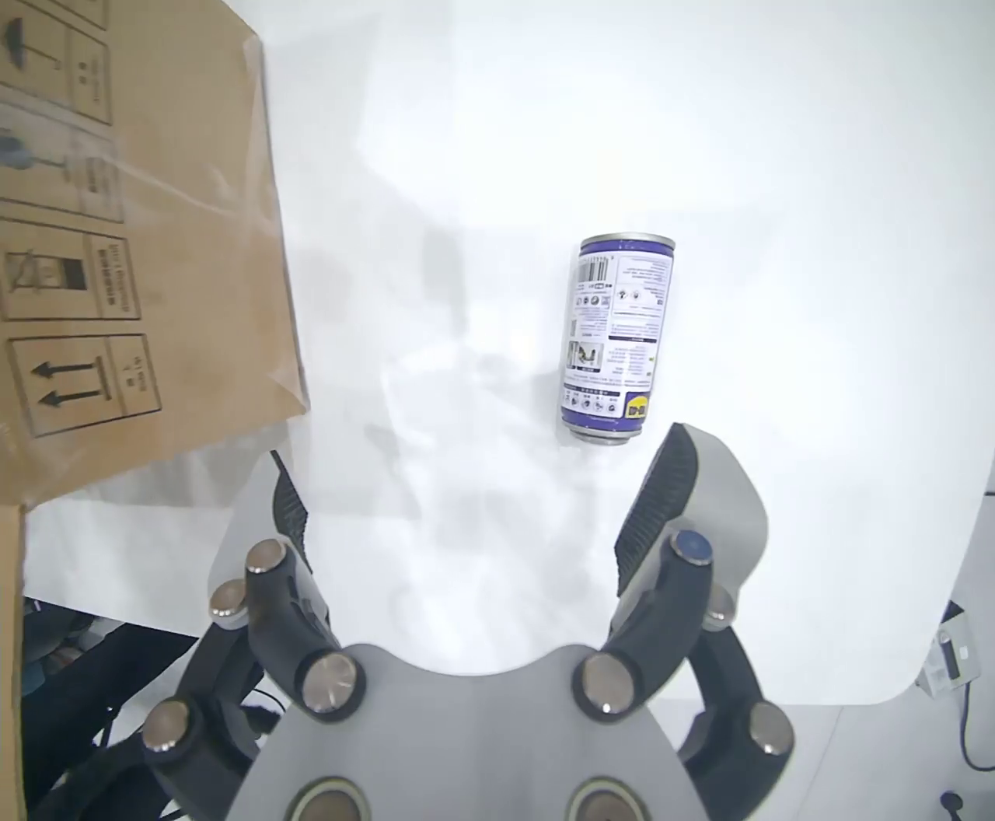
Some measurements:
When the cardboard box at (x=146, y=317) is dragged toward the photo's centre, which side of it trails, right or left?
left
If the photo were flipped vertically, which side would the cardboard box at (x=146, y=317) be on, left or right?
left
